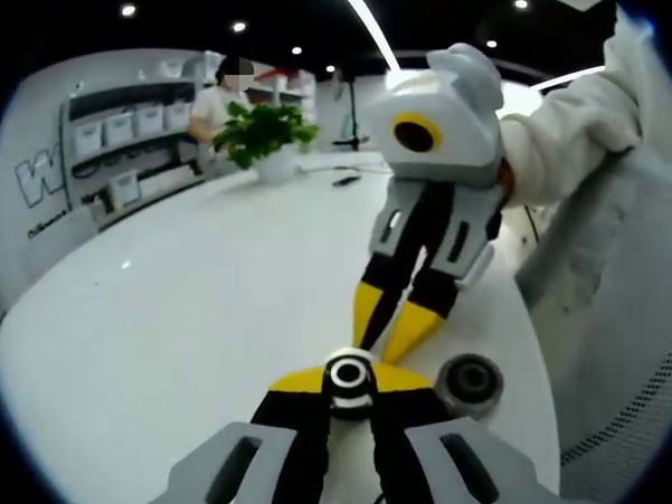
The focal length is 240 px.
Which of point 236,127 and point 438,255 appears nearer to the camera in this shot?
point 438,255

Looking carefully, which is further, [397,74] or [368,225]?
[397,74]

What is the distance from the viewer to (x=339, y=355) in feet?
0.438

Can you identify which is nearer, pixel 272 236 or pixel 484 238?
pixel 484 238

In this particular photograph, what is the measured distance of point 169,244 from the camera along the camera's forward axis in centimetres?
36.8

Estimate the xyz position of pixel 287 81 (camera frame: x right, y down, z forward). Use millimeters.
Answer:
(-873, -3002, 3300)

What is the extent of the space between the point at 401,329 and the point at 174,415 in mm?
163

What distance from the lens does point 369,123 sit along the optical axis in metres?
0.123

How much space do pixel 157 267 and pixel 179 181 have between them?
235.1cm

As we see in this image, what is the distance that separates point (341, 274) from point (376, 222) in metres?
0.092

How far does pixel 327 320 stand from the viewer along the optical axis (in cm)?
18.8

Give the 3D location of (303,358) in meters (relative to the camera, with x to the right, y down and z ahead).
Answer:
(-0.023, 0.075, 0.154)

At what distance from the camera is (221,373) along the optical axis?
14.0 cm

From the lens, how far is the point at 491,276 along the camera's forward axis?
219 millimetres

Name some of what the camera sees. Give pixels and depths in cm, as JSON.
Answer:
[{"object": "wheel", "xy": [350, 374], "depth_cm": 12.2}]

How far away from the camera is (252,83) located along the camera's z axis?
7.893ft

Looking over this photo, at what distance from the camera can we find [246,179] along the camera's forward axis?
3.174 feet

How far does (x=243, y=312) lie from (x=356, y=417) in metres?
0.138
